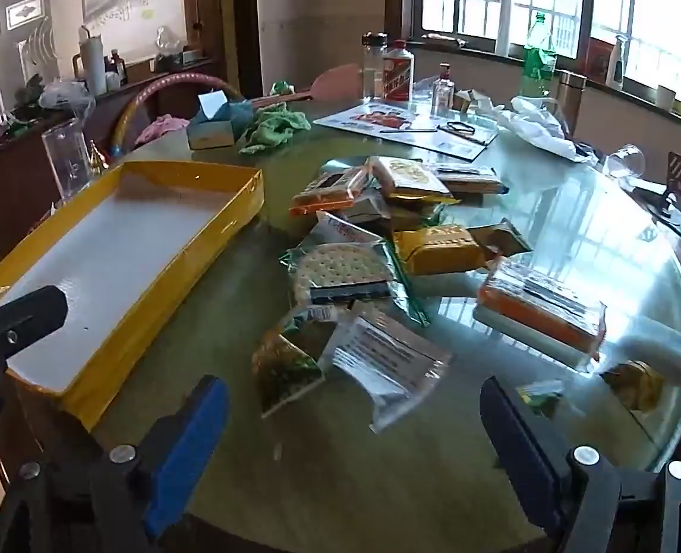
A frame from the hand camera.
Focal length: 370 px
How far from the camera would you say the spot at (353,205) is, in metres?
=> 0.359 m.
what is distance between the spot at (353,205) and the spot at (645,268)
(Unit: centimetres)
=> 38.4 cm.
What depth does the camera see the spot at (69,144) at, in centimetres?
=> 48.6 cm.
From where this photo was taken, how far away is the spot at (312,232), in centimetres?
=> 30.6 cm.
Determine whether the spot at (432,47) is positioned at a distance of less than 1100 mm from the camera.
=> No.
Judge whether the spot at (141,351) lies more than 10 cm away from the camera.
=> Yes.
